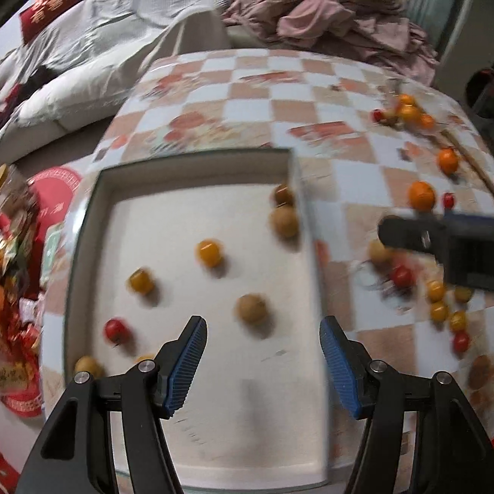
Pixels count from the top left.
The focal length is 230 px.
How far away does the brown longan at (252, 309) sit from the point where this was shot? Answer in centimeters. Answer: ~16.2 centimeters
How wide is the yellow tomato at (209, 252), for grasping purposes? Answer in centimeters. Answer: ~1.9 centimeters
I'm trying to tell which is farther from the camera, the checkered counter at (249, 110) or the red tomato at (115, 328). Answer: the checkered counter
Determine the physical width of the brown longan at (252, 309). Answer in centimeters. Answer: ~2.4 centimeters
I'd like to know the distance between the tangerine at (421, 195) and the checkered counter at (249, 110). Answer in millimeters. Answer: ~244 millimeters
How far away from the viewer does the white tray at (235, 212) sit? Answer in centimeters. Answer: ~21.5 centimeters
